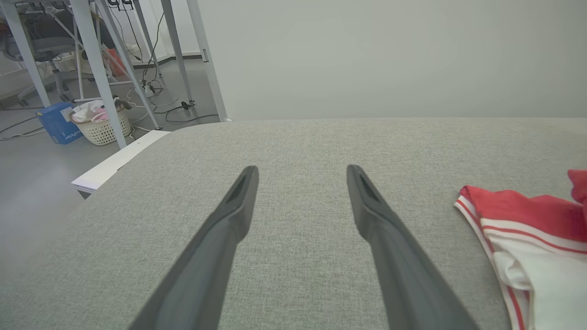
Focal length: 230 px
Which is the closer of the two, the pale wall at pixel (390, 54) or pixel (63, 43)?
Answer: pale wall at pixel (390, 54)
Tell me whether pixel (60, 253) is closer to the camera than pixel (439, 259).
Answer: No
I'd like the distance from the camera to pixel (352, 110). Answer in m. Number only.
Answer: 0.646
